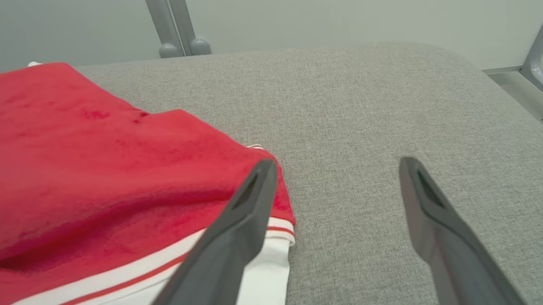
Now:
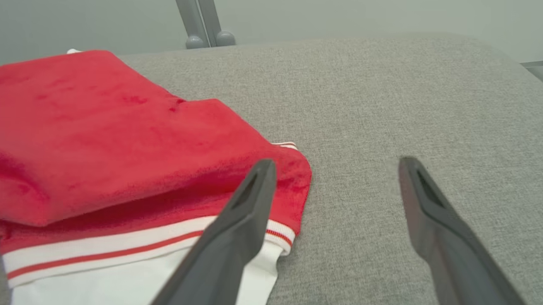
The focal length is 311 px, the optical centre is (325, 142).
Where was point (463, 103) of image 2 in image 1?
[424, 113]
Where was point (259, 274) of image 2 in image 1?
hidden
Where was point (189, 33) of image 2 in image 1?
[163, 41]
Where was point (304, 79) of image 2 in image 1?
[271, 90]
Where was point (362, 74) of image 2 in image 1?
[329, 85]
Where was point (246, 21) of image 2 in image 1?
[221, 29]
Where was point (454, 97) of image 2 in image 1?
[416, 107]
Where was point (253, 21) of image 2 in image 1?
[228, 28]
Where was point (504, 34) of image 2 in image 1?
[476, 41]
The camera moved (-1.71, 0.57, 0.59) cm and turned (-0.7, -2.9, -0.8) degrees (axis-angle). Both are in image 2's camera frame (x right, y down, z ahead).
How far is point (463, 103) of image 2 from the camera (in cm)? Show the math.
In image 1: (424, 113)
Lens distortion: small
Without the rotation = (424, 113) rotated by (0.7, 2.9, 0.8) degrees = (442, 110)
Disparity in x = 442 - 463 = -21 px
Pixels from centre = 442 - 325 = 117 px
Depth = (focal length · move right - pixels from centre · move ahead) / disparity = (311 · (-1.71) - 117 · 0.59) / (-21) = (-531.81 - 69.03) / (-21) = -600.84 / (-21) = 28.6 cm
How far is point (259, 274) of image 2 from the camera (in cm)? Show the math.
In image 1: hidden, so can't triangulate
Depth ≈ 16.9 cm
